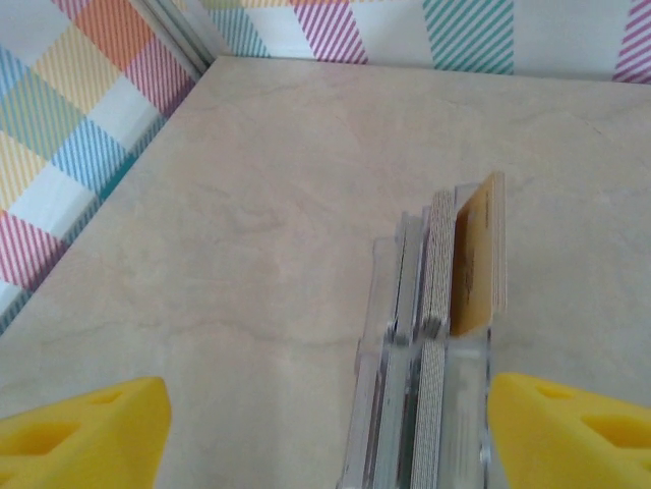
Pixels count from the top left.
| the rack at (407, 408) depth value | 0.227 m |
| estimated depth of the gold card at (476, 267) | 0.225 m |
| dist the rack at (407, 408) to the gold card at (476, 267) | 0.089 m |
